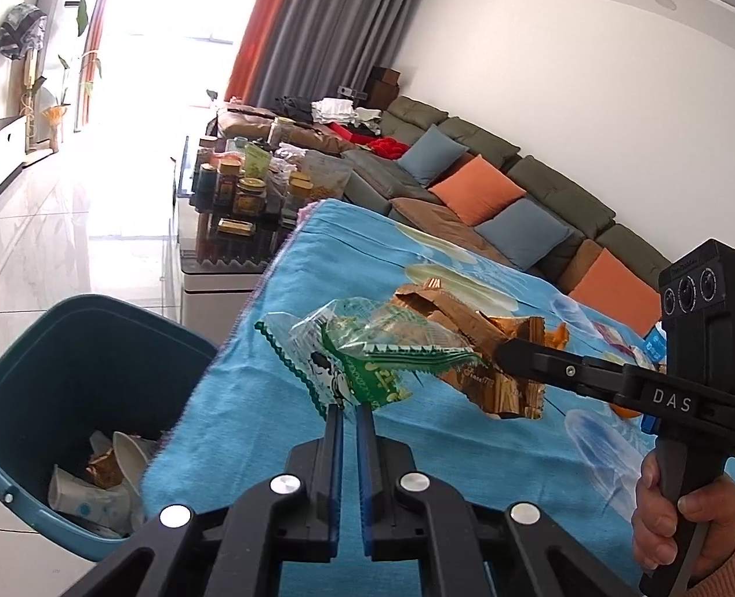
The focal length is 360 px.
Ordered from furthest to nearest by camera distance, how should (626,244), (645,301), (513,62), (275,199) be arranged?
(513,62) > (626,244) > (645,301) > (275,199)

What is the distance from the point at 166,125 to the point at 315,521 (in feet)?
12.58

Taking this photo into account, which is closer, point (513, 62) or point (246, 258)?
point (246, 258)

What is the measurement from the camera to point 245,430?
0.535 ft

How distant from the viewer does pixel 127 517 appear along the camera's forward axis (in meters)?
0.23

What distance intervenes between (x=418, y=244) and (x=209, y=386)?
33.0cm

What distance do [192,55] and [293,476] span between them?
13.333ft

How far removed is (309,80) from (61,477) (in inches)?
150.00

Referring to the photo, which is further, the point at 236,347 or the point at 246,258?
the point at 246,258

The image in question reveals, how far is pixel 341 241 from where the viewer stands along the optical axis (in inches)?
14.61

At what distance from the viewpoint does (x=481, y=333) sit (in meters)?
0.18

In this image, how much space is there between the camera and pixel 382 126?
9.264 feet

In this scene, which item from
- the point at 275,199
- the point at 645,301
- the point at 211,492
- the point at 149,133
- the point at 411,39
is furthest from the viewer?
the point at 411,39

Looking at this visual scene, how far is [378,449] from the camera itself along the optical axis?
9.1 cm

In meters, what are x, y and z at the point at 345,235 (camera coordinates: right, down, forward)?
(-0.023, -0.070, 0.388)

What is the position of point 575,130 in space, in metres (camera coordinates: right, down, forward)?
(1.296, -1.058, 1.758)

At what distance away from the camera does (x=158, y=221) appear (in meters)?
1.63

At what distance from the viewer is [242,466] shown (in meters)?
0.15

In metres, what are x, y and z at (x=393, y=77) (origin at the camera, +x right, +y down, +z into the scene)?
(0.293, -2.237, 3.117)

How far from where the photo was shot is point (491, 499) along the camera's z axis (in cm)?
18.4

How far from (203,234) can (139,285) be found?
23.12 inches

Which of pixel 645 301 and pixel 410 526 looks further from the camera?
pixel 645 301

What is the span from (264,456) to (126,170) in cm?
260.8
